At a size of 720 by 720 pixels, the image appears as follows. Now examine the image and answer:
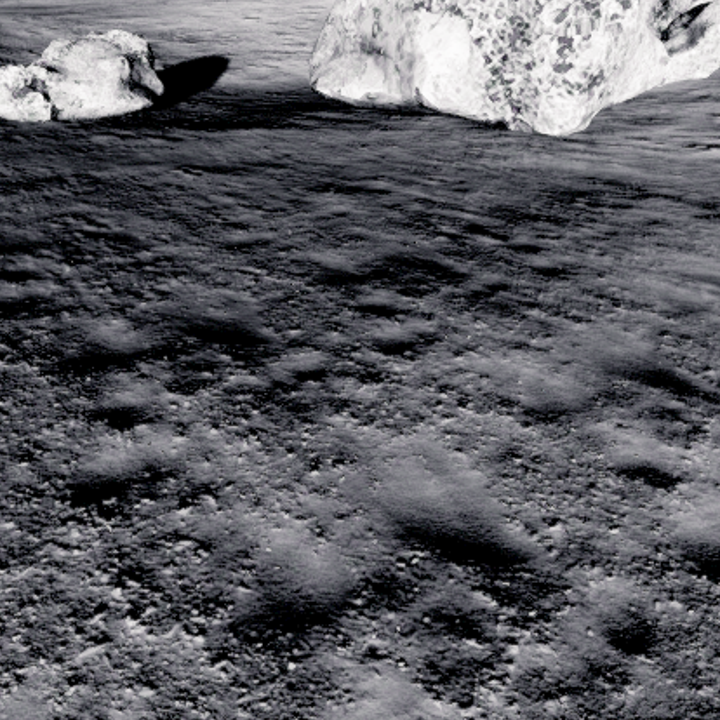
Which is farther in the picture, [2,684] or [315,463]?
[315,463]

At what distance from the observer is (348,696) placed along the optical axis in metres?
4.33

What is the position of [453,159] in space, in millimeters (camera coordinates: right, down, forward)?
(2799, -6109, 16301)

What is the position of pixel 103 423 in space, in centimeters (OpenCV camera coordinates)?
(-284, 67, 615)

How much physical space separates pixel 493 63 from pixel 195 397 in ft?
54.7

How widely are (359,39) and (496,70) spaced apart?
709 centimetres

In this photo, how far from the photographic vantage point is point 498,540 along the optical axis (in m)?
5.53

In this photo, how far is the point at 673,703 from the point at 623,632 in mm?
518

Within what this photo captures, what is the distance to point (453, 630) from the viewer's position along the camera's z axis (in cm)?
481

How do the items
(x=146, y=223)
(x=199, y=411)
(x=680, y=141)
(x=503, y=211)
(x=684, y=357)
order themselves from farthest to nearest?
1. (x=680, y=141)
2. (x=503, y=211)
3. (x=146, y=223)
4. (x=684, y=357)
5. (x=199, y=411)

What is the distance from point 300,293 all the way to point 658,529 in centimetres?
562

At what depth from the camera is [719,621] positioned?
5.15 m

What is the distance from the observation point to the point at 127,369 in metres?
6.92

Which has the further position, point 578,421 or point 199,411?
point 578,421

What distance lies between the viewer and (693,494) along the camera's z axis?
20.5ft

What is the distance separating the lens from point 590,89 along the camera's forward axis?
59.2 ft

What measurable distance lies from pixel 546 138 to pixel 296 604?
18.4 m

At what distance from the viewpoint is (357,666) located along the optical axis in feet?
14.8

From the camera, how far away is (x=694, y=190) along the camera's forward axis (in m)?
14.7

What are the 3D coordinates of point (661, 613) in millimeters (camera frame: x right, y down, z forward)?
(2501, 2059, 5147)

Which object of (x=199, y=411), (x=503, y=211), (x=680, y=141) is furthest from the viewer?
(x=680, y=141)

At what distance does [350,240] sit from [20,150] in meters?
10.4

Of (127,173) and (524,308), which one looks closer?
(524,308)
